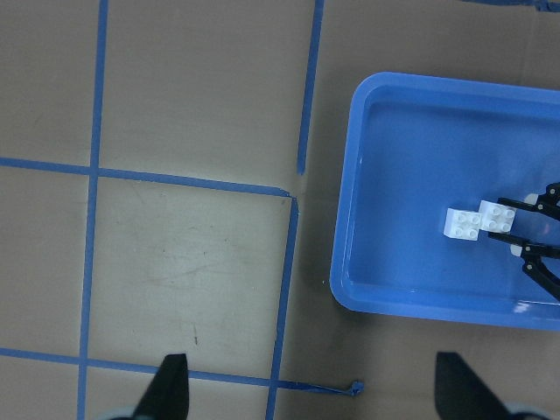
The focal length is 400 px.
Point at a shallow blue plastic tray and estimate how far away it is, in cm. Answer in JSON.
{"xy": [434, 144], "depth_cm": 47.0}
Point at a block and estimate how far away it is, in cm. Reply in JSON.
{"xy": [461, 223], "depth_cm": 46.1}
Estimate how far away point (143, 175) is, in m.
0.481
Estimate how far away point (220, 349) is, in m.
0.506
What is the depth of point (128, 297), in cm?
49.9
